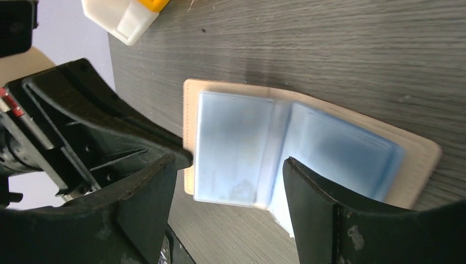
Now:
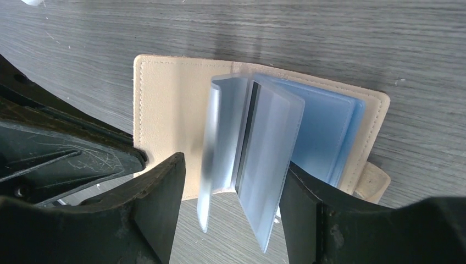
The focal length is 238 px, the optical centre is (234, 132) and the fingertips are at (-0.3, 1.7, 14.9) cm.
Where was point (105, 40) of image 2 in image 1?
[172, 67]
